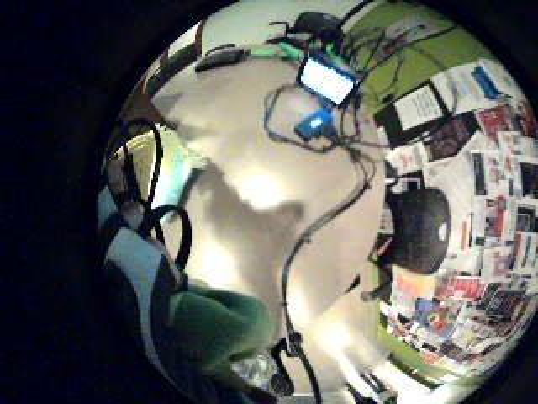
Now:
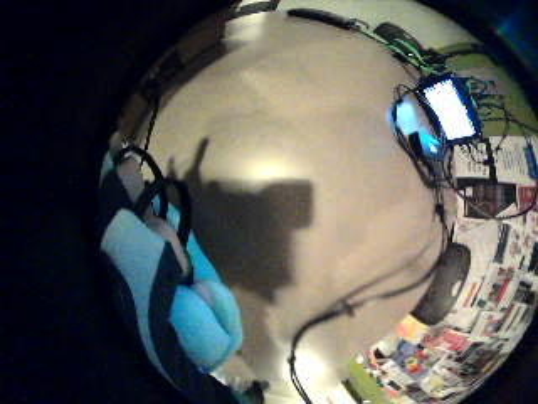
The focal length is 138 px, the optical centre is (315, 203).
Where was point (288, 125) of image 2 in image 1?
[208, 154]
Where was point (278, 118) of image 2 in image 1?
[204, 153]
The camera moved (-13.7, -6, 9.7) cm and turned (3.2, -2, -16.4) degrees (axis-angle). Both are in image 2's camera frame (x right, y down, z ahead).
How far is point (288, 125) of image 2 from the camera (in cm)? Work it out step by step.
Match in image 1: (208, 154)
Lens distortion: too large to triangulate
Estimated depth ≈ 11.5 cm
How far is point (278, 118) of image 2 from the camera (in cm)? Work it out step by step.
Match in image 1: (204, 153)
Lens distortion: too large to triangulate
Estimated depth ≈ 11.3 cm
